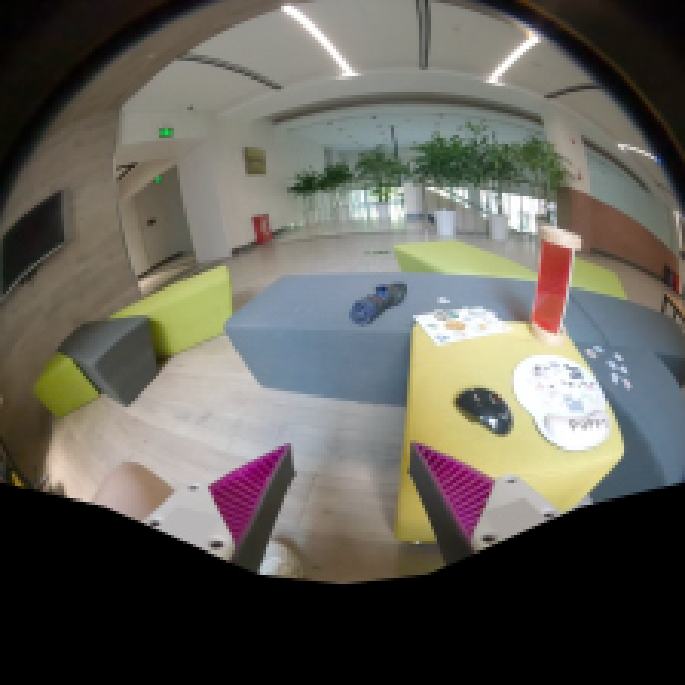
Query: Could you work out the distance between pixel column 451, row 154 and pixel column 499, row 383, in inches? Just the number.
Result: 159.4
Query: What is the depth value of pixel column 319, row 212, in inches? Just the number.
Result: 239.7
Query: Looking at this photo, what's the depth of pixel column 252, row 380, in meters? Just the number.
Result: 1.212
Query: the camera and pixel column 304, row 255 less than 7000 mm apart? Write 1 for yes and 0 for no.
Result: 1
